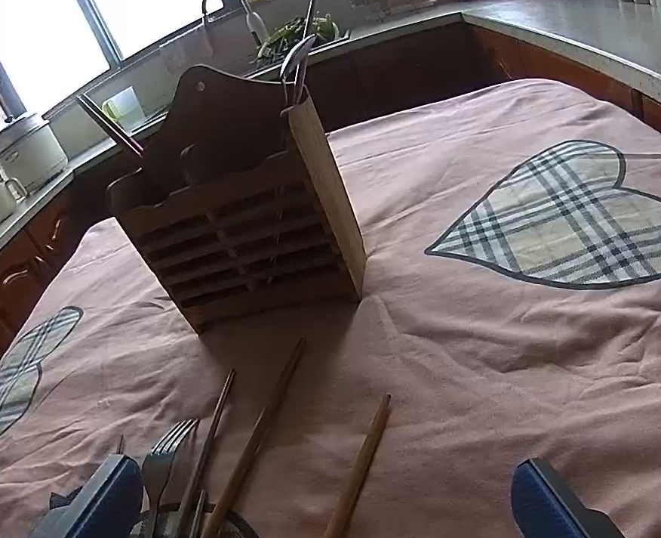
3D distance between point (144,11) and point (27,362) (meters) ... 2.06
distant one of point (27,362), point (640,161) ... point (27,362)
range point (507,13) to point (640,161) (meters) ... 0.81
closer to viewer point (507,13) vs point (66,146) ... point (507,13)
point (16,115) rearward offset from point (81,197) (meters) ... 0.52
